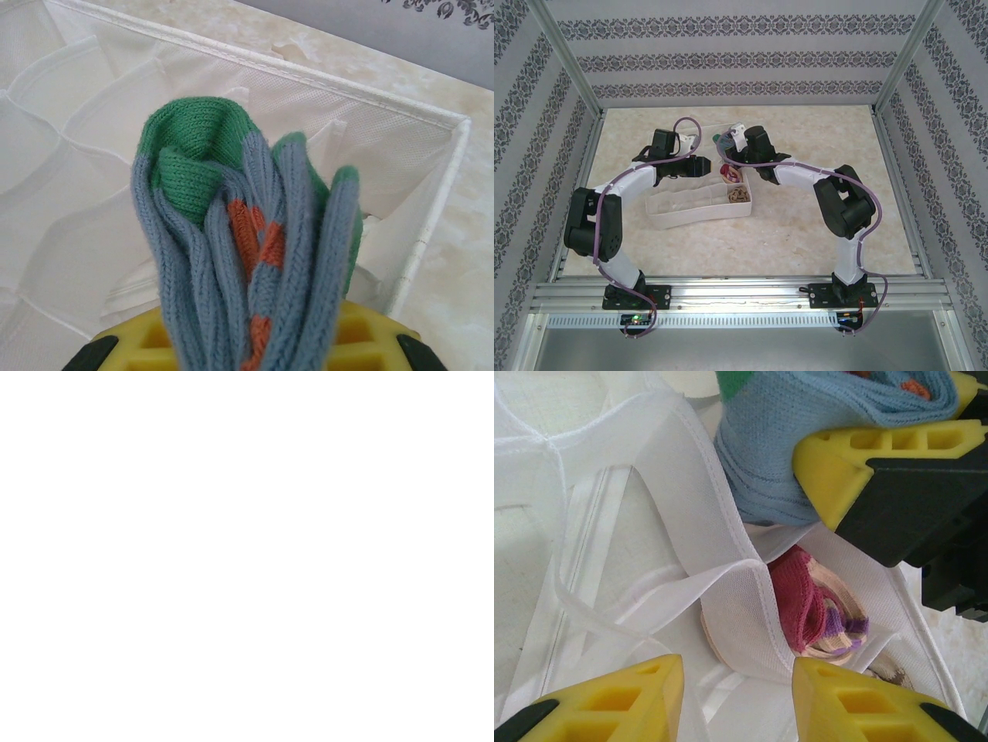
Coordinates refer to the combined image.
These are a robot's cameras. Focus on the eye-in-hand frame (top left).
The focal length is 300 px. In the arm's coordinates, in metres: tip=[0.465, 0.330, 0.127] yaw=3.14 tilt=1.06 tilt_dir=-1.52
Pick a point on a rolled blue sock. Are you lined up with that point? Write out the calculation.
Rolled blue sock: pixel (247, 255)
Where the gripper would land if it went straight down: (249, 303)
Error right in the image: about 0.002 m
Error up in the image: about 0.004 m
Image right, in the arm's axes = (cos(yaw), sin(yaw)) = (cos(3.14), sin(3.14)) = (-1.000, 0.002)
Image up, in the arm's axes = (-sin(yaw), cos(yaw)) = (-0.002, -1.000)
Move = error right * image right + error up * image up = 0.002 * (-1.000, 0.002) + 0.004 * (-0.002, -1.000) = (-0.002, -0.004) m
Goal = tip + move = (0.465, 0.330) + (-0.002, -0.004) = (0.463, 0.326) m
Distance to move = sqrt((-0.002)^2 + (-0.004)^2) = 0.004 m
Lined up (within 0.02 m)? 0.004 < 0.02, so yes
